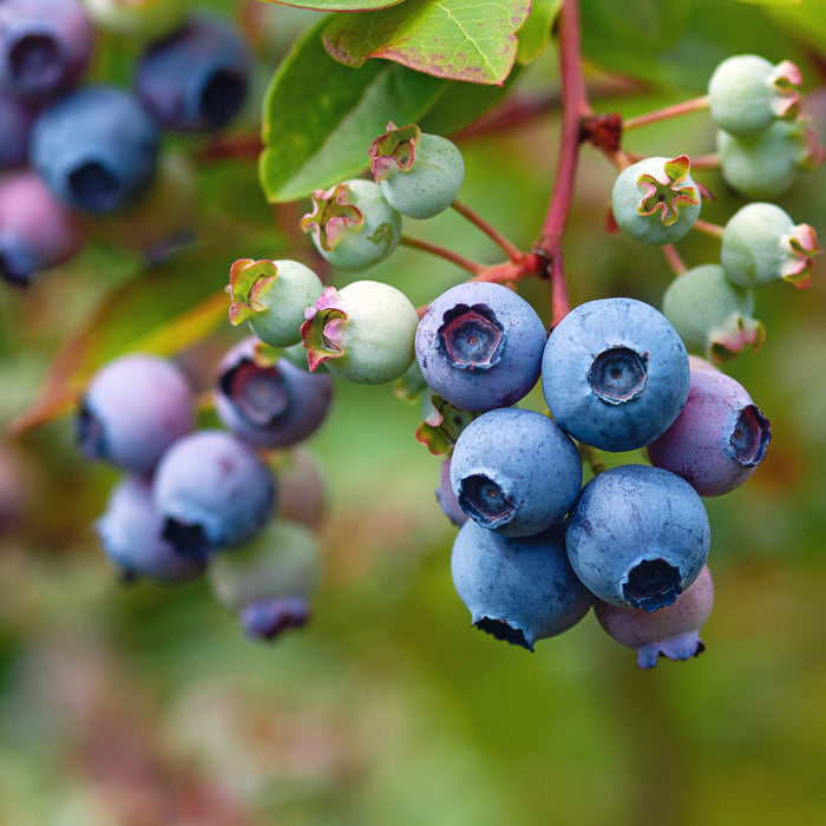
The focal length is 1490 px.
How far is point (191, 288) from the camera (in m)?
0.238
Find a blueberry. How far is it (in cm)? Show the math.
Pixel: (615, 373)
Opposite edges: (608, 299), (622, 450)
Size in pixels = sqrt((622 - 608)^2 + (450 - 299)^2) = 152 px
Real size ≈ 1.4 cm
Depth = focal length * real size / size in pixels = 1490 * 1.4 / 152 = 13.7 cm
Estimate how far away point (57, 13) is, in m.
0.216
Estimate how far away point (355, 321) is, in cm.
14.7
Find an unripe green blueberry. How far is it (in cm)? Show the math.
Pixel: (361, 332)
Opposite edges: (301, 329), (414, 334)
Size in pixels = sqrt((414 - 301)^2 + (334 - 329)^2) = 113 px
Real size ≈ 1.1 cm
Depth = focal length * real size / size in pixels = 1490 * 1.1 / 113 = 14.5 cm
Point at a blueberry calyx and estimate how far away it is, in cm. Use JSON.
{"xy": [471, 338], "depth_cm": 14.2}
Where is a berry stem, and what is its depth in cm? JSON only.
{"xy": [443, 254], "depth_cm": 16.3}
